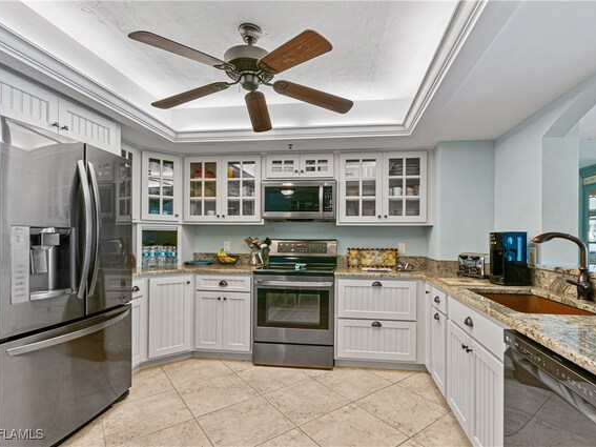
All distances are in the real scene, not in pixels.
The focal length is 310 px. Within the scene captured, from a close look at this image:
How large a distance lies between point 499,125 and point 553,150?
1.54ft

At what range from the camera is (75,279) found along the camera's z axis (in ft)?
5.85

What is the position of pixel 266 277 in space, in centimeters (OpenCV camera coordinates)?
(-30, 51, 294)

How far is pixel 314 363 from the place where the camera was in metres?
2.82

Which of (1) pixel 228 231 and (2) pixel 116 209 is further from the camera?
(1) pixel 228 231

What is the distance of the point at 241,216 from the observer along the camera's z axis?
133 inches

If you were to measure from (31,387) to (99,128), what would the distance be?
1696mm

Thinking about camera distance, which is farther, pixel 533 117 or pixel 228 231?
pixel 228 231

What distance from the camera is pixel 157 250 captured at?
336 centimetres

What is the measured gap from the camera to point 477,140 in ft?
9.20

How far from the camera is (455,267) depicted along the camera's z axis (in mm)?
2852

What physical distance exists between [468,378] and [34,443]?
7.65 ft

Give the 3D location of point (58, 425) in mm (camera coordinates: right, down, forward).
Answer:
(-1313, 1109, 1732)

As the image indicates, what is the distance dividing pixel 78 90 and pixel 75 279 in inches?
44.9

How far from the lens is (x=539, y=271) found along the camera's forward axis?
2.03 m

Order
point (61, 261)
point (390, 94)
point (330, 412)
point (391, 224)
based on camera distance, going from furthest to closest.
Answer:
point (391, 224) > point (390, 94) > point (330, 412) > point (61, 261)

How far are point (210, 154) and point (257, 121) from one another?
154cm

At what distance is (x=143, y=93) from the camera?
2554 millimetres

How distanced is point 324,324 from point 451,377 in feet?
3.72

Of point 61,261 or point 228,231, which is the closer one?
point 61,261

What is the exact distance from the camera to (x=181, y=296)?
2.98m

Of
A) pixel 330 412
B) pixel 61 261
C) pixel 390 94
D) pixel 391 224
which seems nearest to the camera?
pixel 61 261

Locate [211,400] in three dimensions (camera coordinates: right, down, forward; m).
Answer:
(-0.64, 1.31, 2.30)
